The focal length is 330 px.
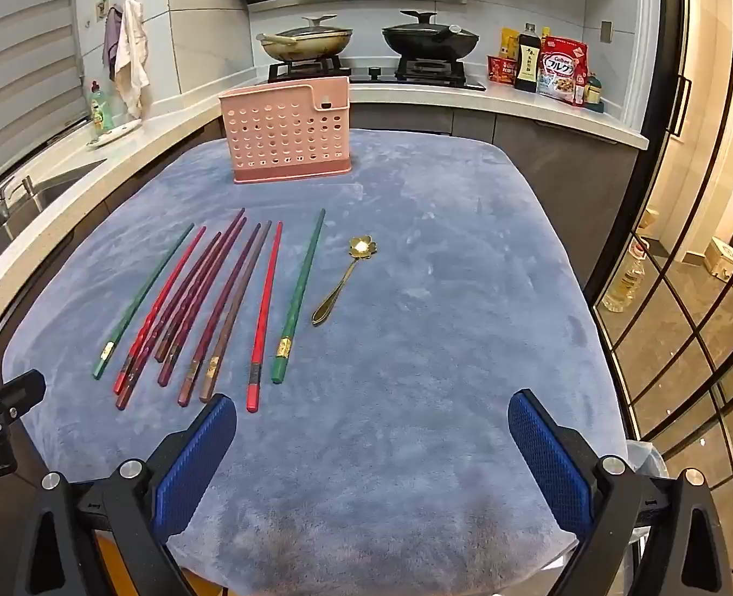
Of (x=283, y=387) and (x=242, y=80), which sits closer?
(x=283, y=387)

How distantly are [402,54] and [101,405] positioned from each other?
1.19 meters

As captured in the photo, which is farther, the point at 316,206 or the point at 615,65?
the point at 615,65

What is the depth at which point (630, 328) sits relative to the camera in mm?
965

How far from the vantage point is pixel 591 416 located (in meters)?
0.21

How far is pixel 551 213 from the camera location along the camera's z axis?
0.95 metres

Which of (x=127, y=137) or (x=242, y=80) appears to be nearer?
(x=127, y=137)

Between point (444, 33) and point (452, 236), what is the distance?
0.69 meters

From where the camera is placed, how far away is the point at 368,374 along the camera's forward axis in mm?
244

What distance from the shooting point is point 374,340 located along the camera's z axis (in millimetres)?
266

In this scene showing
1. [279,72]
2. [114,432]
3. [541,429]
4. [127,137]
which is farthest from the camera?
[279,72]

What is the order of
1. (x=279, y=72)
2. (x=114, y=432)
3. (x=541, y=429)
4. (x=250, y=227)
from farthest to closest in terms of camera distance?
(x=279, y=72) → (x=250, y=227) → (x=114, y=432) → (x=541, y=429)

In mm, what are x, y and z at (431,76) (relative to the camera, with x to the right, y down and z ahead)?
(205, -711, 897)

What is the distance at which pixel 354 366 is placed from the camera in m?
0.25

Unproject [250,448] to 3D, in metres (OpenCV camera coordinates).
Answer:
(-0.078, 0.100, 0.200)

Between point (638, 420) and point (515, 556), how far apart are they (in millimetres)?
1173

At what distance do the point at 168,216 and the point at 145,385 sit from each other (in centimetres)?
28.7

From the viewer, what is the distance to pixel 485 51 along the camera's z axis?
1054 millimetres

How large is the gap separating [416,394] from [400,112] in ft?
2.67

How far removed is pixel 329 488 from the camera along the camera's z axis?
7.17 inches

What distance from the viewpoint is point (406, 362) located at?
0.824 feet

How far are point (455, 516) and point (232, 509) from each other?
0.453 ft

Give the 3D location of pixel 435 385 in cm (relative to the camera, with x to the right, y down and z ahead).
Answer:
(5.0, 6.4, 23.6)
